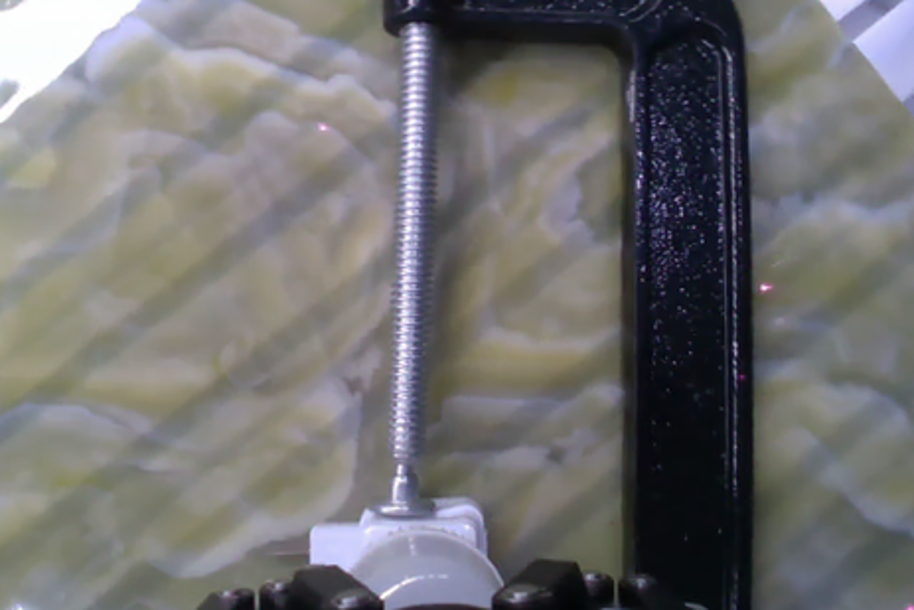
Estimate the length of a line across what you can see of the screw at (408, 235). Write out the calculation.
True size ≈ 17.5 cm
Opposite edges: (405, 514), (411, 24)
Size in pixels = √((411 − 405)² + (514 − 24)²) = 490 px
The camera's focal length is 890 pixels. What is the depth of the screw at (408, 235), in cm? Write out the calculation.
Distance from the camera = focal length × true size / size in pixels = 890 × 17.5 / 490 = 31.8 cm
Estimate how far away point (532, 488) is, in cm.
34.0
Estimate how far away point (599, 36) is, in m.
0.336
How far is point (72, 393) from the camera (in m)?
0.340
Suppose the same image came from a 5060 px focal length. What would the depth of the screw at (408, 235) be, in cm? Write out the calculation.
Distance from the camera = focal length × true size / size in pixels = 5060 × 17.5 / 490 = 180.7 cm
